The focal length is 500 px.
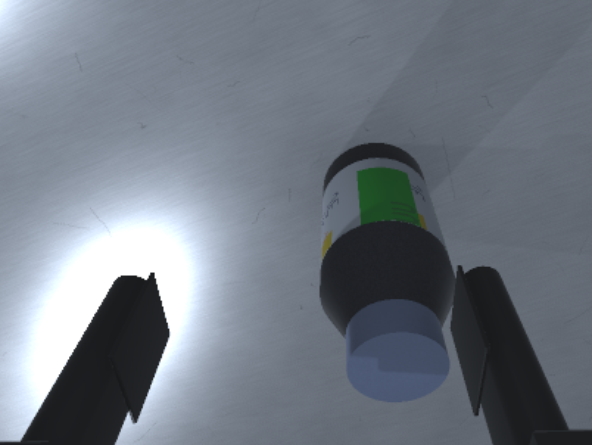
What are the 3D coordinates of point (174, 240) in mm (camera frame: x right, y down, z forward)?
(-60, 8, 255)

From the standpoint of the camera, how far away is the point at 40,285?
277 mm

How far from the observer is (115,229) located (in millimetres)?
253

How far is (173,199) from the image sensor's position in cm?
24.1

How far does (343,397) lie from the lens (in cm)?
31.7

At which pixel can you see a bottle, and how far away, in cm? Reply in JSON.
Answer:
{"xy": [385, 273], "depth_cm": 15.3}

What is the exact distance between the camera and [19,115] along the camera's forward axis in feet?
0.726

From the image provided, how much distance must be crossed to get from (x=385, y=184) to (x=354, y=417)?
199 mm

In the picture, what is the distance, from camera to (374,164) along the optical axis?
0.200m

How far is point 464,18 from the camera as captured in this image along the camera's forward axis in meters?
0.183

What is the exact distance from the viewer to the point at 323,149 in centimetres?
22.0

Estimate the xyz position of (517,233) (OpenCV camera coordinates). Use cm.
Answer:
(11.0, 0.5, 23.9)
